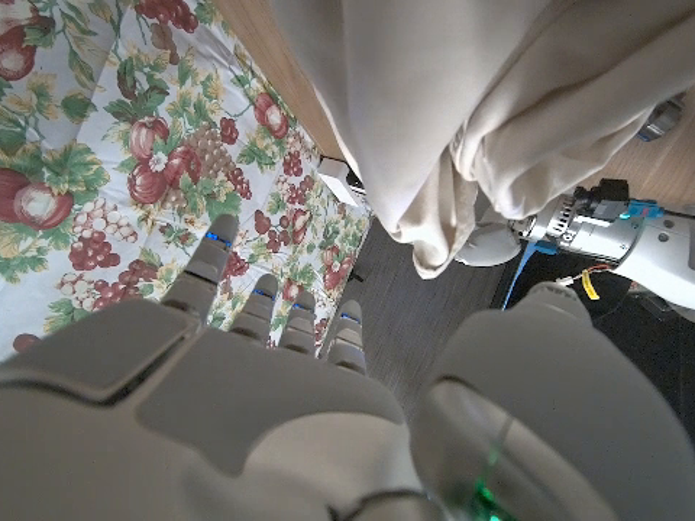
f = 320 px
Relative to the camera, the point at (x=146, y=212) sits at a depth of fifty-two centimetres.
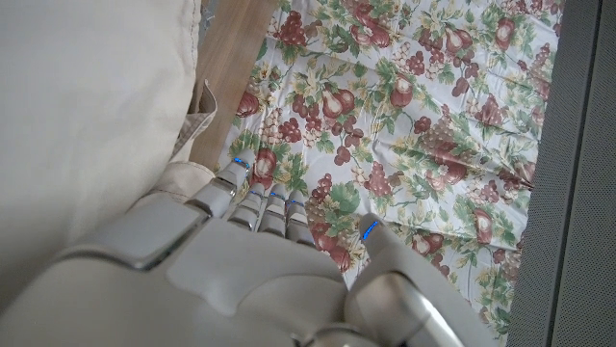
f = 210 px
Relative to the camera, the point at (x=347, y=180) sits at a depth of fifty-three centimetres.
